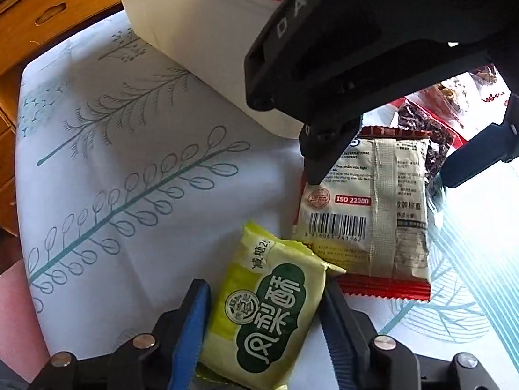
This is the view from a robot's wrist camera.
Tell me if the green pack @ x=269, y=326 would slide into a 0.05 metres opening without touching the sides. (yes/no)
yes
nearer the camera? the Lipo pack @ x=375, y=216 or the tabletop @ x=150, y=160
the Lipo pack
The green pack @ x=269, y=326 and the white bin @ x=192, y=19: which is further from the camera?
the white bin
